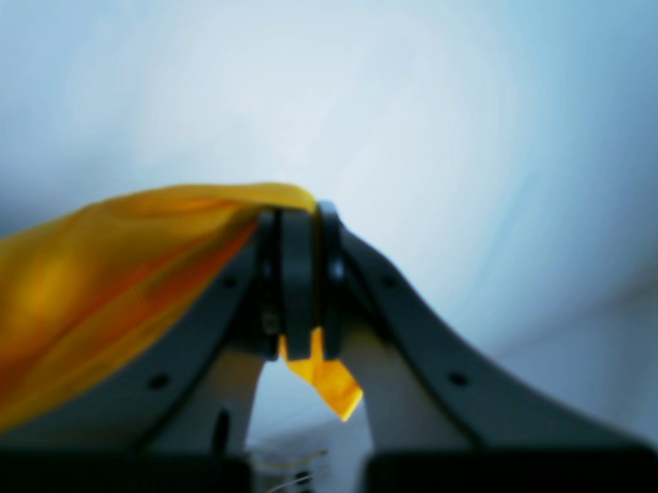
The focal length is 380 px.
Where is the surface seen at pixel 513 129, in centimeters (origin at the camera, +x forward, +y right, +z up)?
(64.7, 30.9, 19.7)

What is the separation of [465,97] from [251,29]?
1.097 feet

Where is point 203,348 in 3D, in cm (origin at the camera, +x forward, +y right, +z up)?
(6.6, -2.2, -1.8)

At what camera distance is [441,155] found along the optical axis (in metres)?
0.652

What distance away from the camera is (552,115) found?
0.645m

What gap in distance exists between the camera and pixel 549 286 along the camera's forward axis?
3.280 ft

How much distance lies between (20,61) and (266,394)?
1.120 m

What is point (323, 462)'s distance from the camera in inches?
60.67

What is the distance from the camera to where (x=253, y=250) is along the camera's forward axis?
9.7 cm

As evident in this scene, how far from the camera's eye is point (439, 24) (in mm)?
515

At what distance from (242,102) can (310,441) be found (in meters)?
1.497

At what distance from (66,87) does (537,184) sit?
0.793 m

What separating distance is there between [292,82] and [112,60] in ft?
0.744

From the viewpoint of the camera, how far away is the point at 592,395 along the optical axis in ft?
3.532

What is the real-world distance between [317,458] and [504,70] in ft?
5.067

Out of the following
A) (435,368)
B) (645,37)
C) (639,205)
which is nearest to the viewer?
(435,368)

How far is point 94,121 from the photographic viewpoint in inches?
19.27

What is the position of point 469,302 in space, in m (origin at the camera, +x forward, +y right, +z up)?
(0.974, 0.355, -0.143)

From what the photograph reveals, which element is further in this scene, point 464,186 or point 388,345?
point 464,186

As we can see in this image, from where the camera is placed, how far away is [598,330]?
3.661 feet

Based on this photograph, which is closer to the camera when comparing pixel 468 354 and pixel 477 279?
pixel 468 354

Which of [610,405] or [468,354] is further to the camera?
[610,405]

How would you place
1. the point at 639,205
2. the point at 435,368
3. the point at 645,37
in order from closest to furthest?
the point at 435,368
the point at 645,37
the point at 639,205
